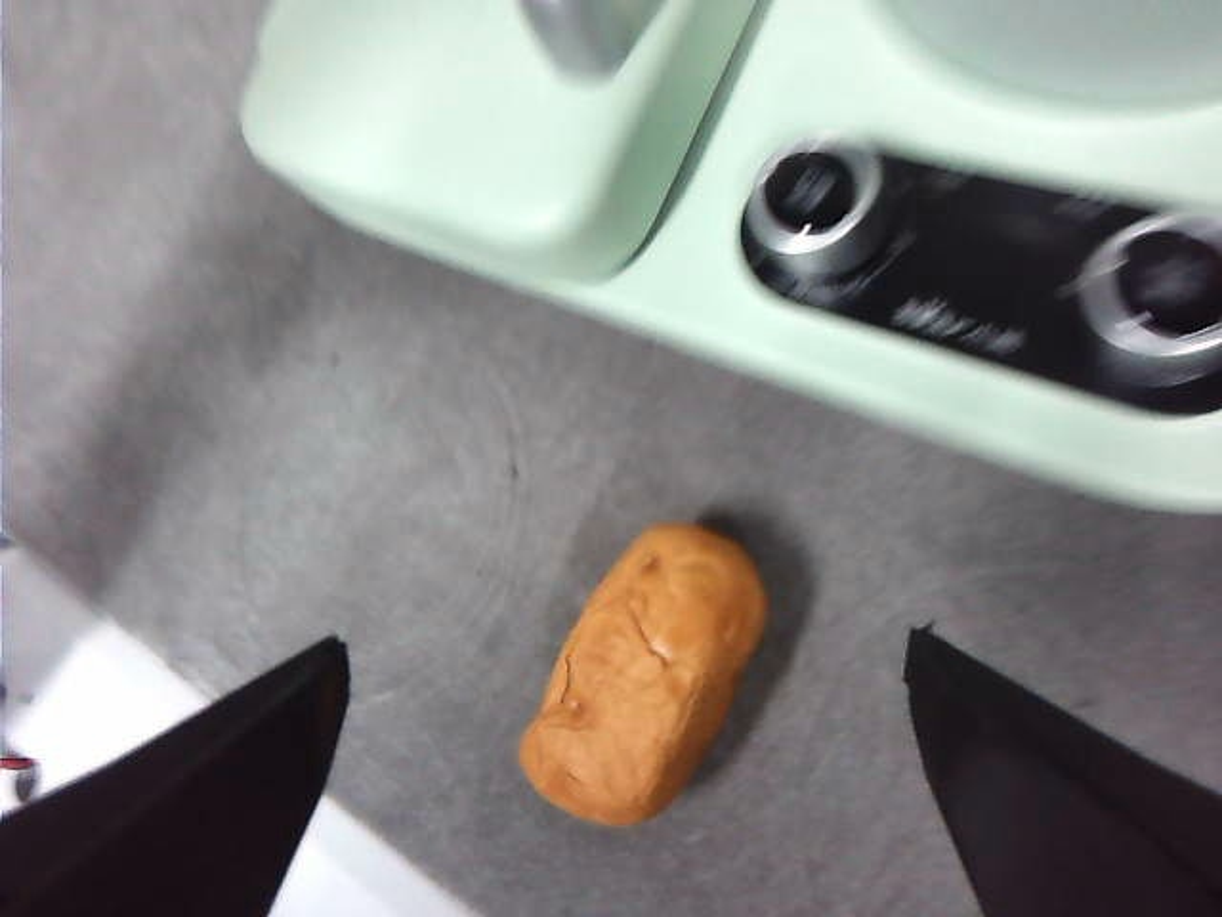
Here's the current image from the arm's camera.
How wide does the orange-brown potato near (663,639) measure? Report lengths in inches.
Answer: 2.0 in
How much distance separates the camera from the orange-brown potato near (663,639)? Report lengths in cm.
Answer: 24.5 cm
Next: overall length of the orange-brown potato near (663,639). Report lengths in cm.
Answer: 9.1 cm
